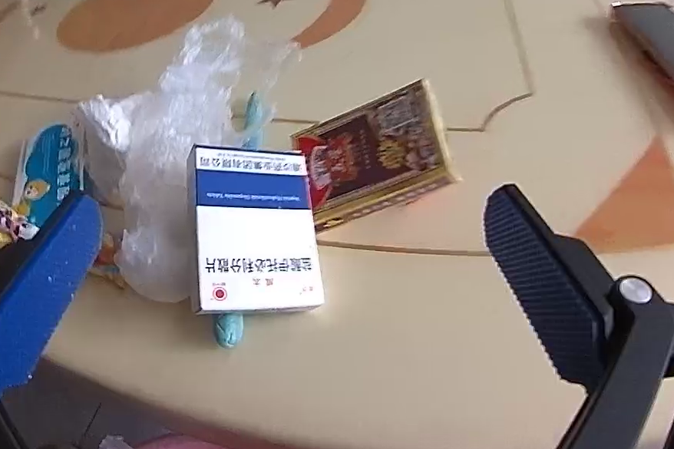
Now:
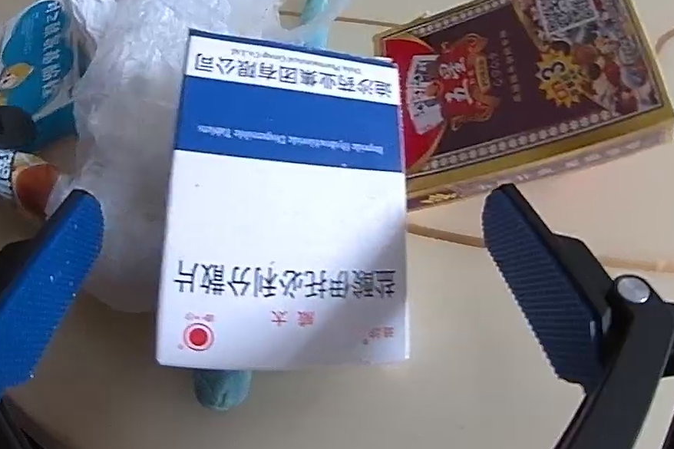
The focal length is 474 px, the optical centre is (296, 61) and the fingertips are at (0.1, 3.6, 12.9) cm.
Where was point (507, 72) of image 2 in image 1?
[363, 153]
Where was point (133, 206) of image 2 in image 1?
[169, 240]
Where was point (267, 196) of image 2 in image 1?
[244, 225]
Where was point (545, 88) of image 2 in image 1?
[382, 160]
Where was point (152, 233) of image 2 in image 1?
[183, 253]
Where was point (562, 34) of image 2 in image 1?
[392, 131]
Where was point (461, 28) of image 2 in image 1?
[339, 130]
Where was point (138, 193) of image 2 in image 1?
[170, 233]
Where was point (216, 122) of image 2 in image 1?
[215, 191]
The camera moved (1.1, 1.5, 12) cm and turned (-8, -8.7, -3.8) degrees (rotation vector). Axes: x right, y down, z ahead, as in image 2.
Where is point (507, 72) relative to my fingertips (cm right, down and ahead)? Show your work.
Match in image 1: (363, 153)
Lens distortion: too large to triangulate
Depth by eye ≈ 12.6 cm
Right of the camera ≈ 6.0 cm
Down from the camera ≈ 0.3 cm
Offset = (right, down, depth) - fingertips = (6.0, 0.3, 12.6) - (0.1, 3.6, 12.9) = (5.9, -3.3, -0.3) cm
Between the fingers? no
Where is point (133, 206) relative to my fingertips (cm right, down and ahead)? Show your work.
Match in image 1: (169, 240)
Lens distortion: noticeable, but triangulation still works here
With the camera's turn undone = (169, 240) rotated by (8, 8.7, 3.8) degrees = (239, 158)
Disparity in x = 239 - 133 = 106 px
Pixels from centre = 239 - 296 = -57 px
Depth = (focal length · move right - pixels from centre · move ahead) / disparity = (474 · 1.1 - (-57) · 12) / 106 = (521.4 - (-684)) / 106 = 1205.4 / 106 = 11.4 cm
Right of the camera ≈ -4.2 cm
Down from the camera ≈ 3.8 cm
Offset = (right, down, depth) - fingertips = (-4.2, 3.8, 11.4) - (0.1, 3.6, 12.9) = (-4.3, 0.2, -1.5) cm
Between the fingers? maybe
